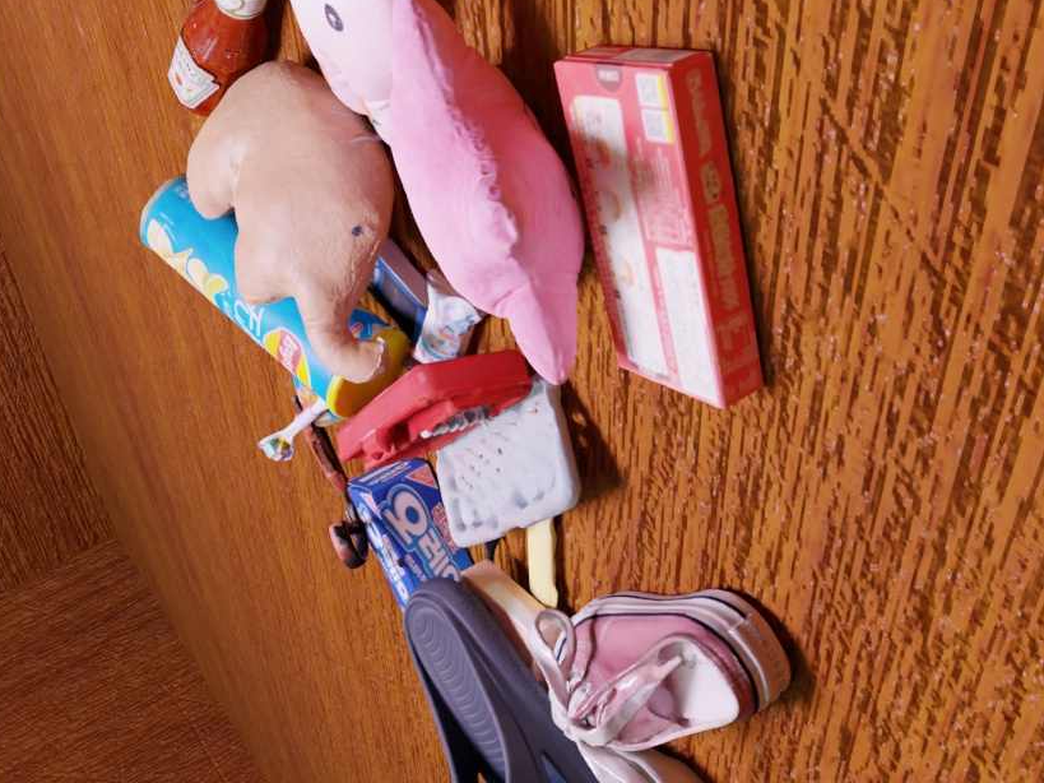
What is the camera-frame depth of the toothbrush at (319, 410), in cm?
86.0
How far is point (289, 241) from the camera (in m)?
0.701
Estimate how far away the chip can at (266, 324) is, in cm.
81.7
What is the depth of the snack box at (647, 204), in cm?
50.6
